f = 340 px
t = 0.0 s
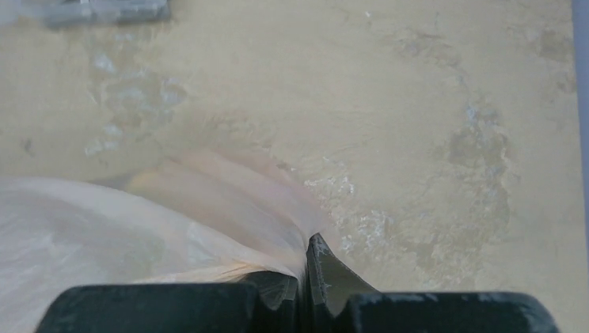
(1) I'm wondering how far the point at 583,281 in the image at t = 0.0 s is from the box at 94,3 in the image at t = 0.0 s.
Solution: Approx. 634 mm
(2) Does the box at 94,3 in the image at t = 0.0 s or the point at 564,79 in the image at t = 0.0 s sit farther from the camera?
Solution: The point at 564,79 in the image at t = 0.0 s
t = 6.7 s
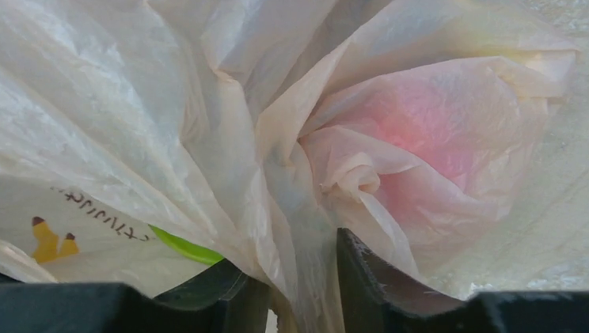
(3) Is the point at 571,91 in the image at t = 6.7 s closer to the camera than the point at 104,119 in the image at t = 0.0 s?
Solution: Yes
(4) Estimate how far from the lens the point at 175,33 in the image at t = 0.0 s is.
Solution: Approx. 380 mm
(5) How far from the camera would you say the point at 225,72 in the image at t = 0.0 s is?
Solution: Approx. 380 mm
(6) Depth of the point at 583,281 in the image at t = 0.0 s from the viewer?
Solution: Approx. 391 mm
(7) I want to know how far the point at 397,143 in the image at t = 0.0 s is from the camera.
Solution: Approx. 391 mm
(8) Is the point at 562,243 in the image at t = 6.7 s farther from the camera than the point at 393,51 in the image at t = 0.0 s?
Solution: No
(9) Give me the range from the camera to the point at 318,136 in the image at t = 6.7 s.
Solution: Approx. 178 mm
